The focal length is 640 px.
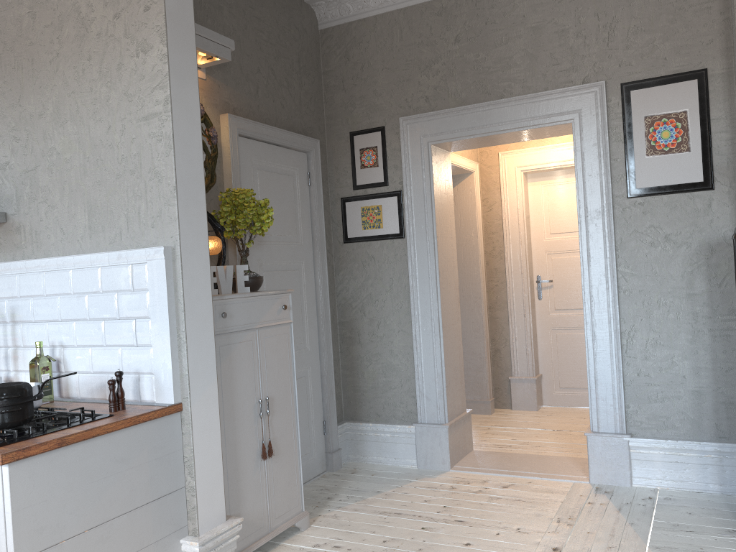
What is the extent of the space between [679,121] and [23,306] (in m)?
3.59

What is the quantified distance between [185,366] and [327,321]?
1.79 m

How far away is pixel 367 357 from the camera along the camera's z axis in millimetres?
4548

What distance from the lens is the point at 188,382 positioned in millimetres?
2675

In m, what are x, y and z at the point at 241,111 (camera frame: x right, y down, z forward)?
(-0.92, -0.98, 3.79)

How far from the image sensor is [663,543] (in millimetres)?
2991

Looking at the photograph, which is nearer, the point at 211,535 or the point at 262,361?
the point at 211,535

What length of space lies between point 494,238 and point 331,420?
248cm

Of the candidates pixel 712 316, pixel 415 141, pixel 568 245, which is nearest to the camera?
pixel 712 316

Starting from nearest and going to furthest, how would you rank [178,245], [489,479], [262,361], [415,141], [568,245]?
[178,245]
[262,361]
[489,479]
[415,141]
[568,245]

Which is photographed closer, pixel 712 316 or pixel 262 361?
pixel 262 361

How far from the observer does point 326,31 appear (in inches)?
181

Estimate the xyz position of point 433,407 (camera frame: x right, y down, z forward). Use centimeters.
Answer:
(26, 89, 432)

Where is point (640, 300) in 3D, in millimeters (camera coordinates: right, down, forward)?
(1435, 145, 3735)

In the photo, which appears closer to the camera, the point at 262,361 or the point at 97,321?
the point at 97,321

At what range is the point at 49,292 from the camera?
2.97m

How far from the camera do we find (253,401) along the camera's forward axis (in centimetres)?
311

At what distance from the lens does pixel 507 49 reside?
4.03 m

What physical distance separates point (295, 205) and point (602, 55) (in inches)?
83.4

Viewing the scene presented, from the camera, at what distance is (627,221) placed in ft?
12.3

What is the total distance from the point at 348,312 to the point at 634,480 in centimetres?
216

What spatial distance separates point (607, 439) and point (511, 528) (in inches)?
36.0

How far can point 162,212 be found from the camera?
2704mm
